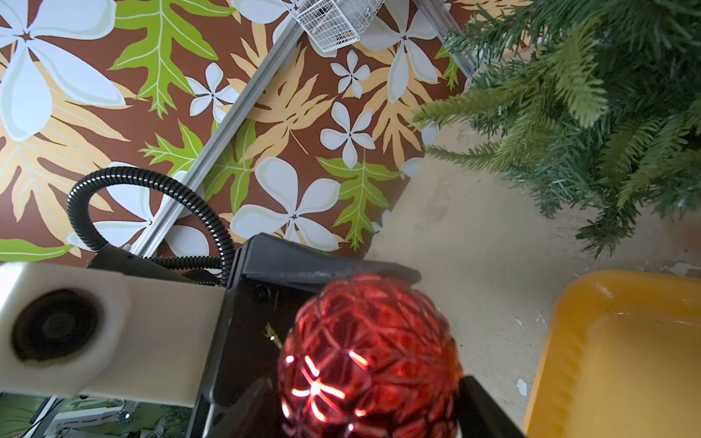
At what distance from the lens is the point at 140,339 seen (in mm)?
117

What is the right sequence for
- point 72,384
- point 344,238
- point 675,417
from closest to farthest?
point 72,384 < point 675,417 < point 344,238

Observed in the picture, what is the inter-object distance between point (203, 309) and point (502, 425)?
0.122 metres

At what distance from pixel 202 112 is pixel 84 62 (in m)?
0.178

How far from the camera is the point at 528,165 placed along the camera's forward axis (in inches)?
9.58

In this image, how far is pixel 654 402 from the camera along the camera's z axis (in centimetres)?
25.4

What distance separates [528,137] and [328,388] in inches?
7.81

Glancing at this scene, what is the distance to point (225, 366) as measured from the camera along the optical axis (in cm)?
12.5

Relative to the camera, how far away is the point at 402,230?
68.2 centimetres

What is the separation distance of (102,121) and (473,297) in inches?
26.75

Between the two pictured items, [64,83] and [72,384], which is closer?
[72,384]

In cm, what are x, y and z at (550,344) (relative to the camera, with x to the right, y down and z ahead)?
(20.2, 11.8, 29.1)

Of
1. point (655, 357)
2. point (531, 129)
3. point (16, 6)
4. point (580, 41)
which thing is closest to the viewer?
point (580, 41)

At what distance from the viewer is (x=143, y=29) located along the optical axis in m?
0.539

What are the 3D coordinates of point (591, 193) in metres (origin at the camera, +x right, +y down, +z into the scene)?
(0.150, -0.015, 0.179)

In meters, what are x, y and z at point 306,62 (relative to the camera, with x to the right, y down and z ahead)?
(-0.094, -0.319, 0.665)

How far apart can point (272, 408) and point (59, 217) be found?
2.113 feet

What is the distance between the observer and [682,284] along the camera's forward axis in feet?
0.771

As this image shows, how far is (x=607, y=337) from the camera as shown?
30.2cm

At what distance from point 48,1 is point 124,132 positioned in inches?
7.61

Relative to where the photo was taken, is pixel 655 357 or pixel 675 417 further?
pixel 655 357

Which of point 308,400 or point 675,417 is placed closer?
point 308,400

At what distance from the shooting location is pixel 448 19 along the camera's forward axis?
30.01 inches
